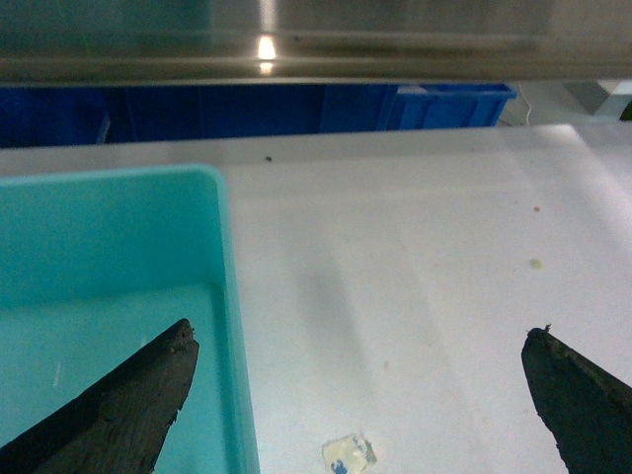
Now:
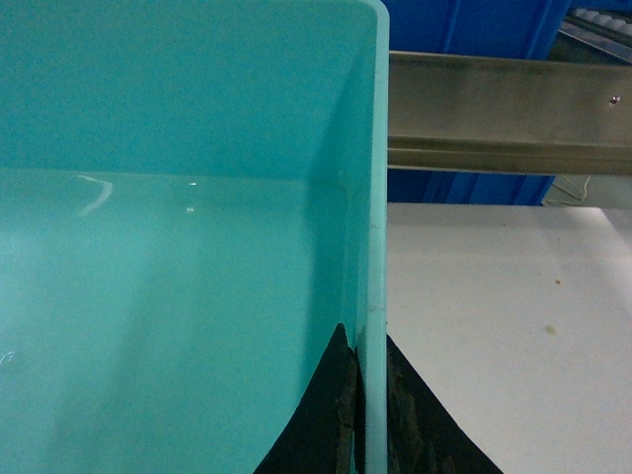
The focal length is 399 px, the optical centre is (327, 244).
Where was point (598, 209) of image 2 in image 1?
[568, 126]
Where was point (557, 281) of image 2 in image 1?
[536, 209]
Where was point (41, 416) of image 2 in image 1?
out of view
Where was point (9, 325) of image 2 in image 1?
out of view
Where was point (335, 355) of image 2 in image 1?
on the gripper
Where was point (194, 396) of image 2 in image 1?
hidden
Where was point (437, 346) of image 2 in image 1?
[413, 298]
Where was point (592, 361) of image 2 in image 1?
[584, 294]
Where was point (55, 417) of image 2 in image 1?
out of view
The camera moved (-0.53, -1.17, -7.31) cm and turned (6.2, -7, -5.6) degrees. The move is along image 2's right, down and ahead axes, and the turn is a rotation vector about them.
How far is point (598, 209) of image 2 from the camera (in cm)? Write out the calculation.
In image 1: (568, 126)
Lens distortion: small
Corrected for the turn = (568, 126) rotated by (-6.2, 7, 5.6) degrees = (643, 191)
Shift in x = 643 - 598 = 45 px
Pixels from centre = 643 - 327 = 316 px
Depth = (focal length * move right - pixels from centre * move ahead) / shift = (399 * (-0.53) - 316 * (-7.31)) / 45 = (-211.47 - (-2309.96)) / 45 = 2098.49 / 45 = 46.6 cm
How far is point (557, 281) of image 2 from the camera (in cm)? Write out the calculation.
In image 1: (536, 209)
Lens distortion: small
Corrected for the turn = (536, 209) rotated by (-6.2, 7, 5.6) degrees = (603, 276)
Shift in x = 603 - 557 = 46 px
Pixels from centre = 603 - 327 = 276 px
Depth = (focal length * move right - pixels from centre * move ahead) / shift = (399 * (-0.53) - 276 * (-7.31)) / 46 = (-211.47 - (-2017.56)) / 46 = 1806.09 / 46 = 39.3 cm
